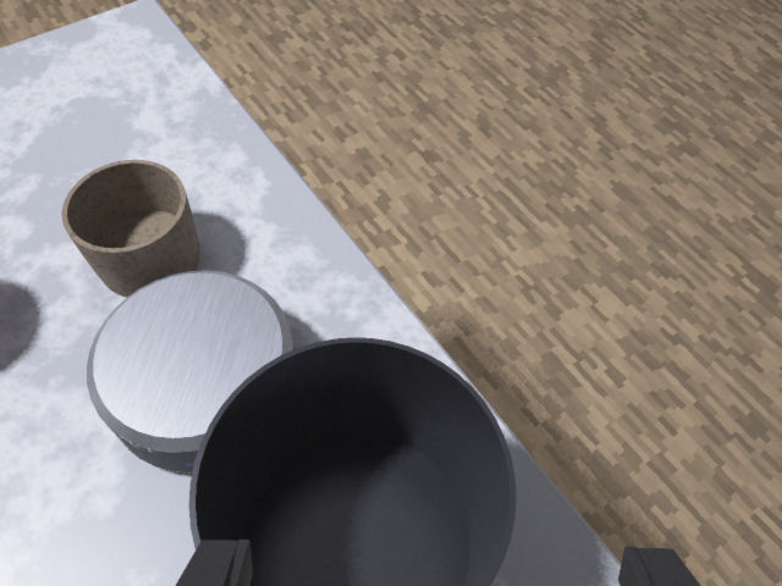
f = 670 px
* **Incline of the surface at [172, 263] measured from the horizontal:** 87 degrees
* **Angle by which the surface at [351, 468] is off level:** 0 degrees
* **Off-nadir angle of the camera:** 33 degrees
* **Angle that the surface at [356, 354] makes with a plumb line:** 1 degree
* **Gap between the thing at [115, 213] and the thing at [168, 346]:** 11 mm
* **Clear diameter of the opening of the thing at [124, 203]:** 51 mm
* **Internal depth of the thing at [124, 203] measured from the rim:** 34 mm
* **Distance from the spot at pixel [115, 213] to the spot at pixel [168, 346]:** 102 mm
